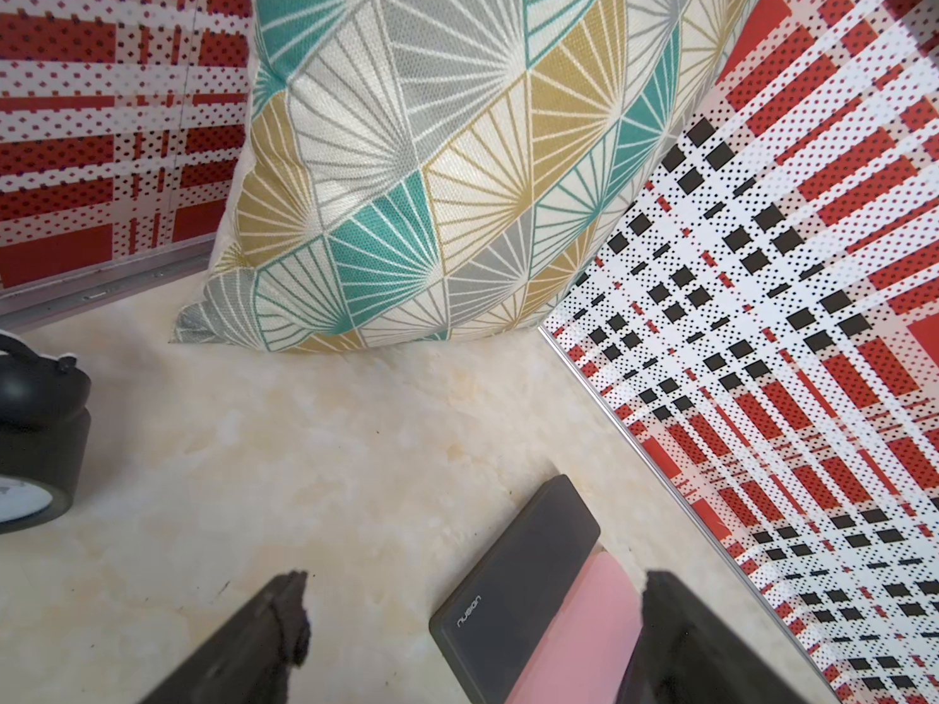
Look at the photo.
Is the gripper more to the left than the black case at (513, 590) is? Write 1 for yes and 0 for no.
1

What is the remaining forward travel for the fingers to reach the black case at (513, 590)?
I'd say 6.4 inches.

